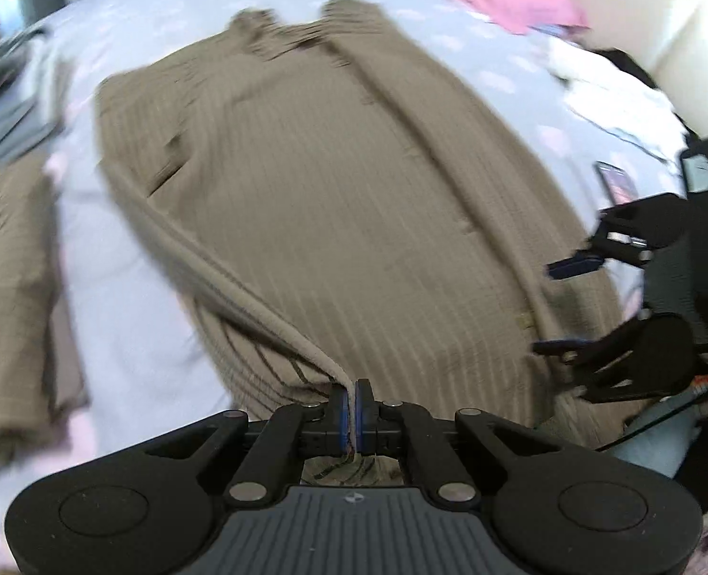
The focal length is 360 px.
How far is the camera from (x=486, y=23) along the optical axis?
70.5cm

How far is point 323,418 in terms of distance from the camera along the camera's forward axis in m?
0.103

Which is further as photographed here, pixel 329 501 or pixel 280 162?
pixel 280 162

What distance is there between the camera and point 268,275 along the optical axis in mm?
276

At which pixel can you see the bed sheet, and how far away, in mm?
(128, 290), 260 mm

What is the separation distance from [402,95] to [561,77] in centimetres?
48.4

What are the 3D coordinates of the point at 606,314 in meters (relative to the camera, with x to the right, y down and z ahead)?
(0.272, 0.025, 0.319)

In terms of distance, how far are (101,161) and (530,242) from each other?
457mm

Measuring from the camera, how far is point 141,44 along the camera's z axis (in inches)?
18.49

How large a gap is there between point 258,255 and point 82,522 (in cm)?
25.5

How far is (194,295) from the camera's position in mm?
254

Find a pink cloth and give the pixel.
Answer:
[508, 4]

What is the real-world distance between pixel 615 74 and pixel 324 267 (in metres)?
0.898

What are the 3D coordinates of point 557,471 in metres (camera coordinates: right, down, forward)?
(0.043, 0.038, 0.059)

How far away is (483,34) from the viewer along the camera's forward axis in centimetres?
65.0

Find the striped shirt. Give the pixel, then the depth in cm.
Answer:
[332,214], 30.8 cm

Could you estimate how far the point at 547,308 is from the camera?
302 mm

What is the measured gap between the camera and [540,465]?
0.205 feet

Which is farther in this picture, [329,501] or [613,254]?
[613,254]

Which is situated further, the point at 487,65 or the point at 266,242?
the point at 487,65
